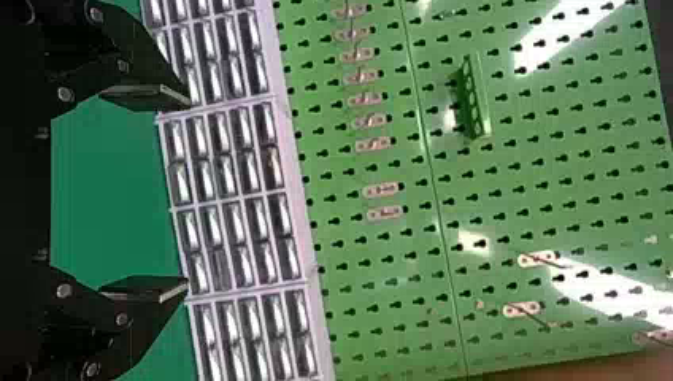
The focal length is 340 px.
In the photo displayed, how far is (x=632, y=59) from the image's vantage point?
2.323 feet

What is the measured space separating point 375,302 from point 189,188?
0.442 m

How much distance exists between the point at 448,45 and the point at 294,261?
1.824ft

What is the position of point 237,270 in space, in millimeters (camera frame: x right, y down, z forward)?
(-178, 136, 605)

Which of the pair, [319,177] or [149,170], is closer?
[149,170]

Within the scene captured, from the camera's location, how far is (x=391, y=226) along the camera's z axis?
2.428 ft

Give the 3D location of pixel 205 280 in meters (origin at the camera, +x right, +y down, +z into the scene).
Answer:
(-0.236, 0.154, 0.607)

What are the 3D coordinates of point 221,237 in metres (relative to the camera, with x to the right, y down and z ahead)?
(-0.207, 0.077, 0.607)

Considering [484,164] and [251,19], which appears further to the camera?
[484,164]

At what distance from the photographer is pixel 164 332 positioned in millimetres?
536

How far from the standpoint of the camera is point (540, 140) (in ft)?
2.361

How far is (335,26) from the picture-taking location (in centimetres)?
75.1

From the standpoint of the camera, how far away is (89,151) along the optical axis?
1.472ft

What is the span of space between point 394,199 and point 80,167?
1.793 feet

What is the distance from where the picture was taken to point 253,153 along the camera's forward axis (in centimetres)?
60.2

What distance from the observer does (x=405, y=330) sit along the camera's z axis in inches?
28.84

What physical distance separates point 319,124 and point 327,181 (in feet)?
0.415

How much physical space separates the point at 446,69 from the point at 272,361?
675mm

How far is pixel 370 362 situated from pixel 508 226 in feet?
1.364

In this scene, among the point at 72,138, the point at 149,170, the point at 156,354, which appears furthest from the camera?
the point at 149,170

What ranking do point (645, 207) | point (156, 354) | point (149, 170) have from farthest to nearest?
point (645, 207), point (149, 170), point (156, 354)

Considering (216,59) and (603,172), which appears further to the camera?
(603,172)

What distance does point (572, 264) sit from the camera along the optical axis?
0.712m
